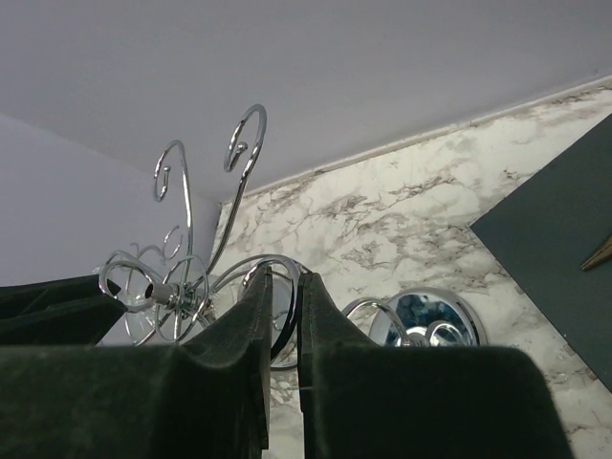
Between the spot at pixel x=478, y=412 and the spot at pixel x=208, y=62, the one more in the foreground is the spot at pixel x=478, y=412.
Along the camera's viewing axis, the spot at pixel x=513, y=161 is 17.6 in out.
The depth of the spot at pixel x=478, y=325 is 16.3 in.
